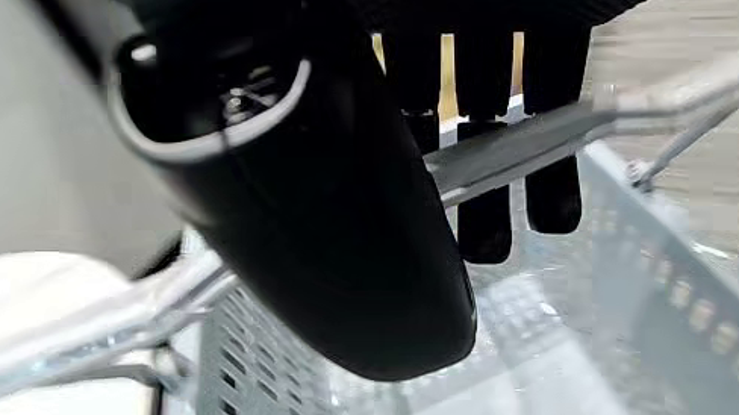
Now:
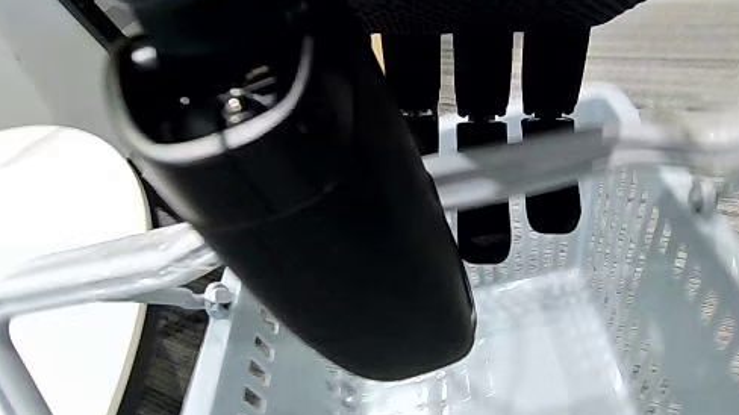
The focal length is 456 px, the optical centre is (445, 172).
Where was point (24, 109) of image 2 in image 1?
[82, 201]
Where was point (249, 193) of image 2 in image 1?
on the gripper
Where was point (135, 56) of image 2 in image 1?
on the gripper
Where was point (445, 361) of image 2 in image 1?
on the gripper
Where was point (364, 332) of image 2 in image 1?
on the gripper
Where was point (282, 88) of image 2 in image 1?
on the gripper
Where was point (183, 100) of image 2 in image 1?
on the gripper
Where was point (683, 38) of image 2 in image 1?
out of view
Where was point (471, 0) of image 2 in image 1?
on the gripper
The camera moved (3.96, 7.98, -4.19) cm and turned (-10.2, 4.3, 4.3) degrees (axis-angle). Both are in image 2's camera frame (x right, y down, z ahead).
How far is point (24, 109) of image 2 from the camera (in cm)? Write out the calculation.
In image 1: (82, 201)
Lens distortion: small
Corrected for the turn = (82, 201) rotated by (10.2, -4.3, -4.3) degrees = (23, 149)
Disparity in y = 149 - 109 = 40 px
Pixels from centre = 149 - 172 = -23 px
Depth = (focal length * move down - pixels from centre * move ahead) / disparity = (456 * 7.98 - (-23) * (-4.19)) / 40 = (3638.88 - 96.37) / 40 = 3542.51 / 40 = 88.6 cm
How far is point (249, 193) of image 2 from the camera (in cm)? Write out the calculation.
In image 1: it moves with the camera, so can't triangulate
Depth by eye ~ 5.5 cm
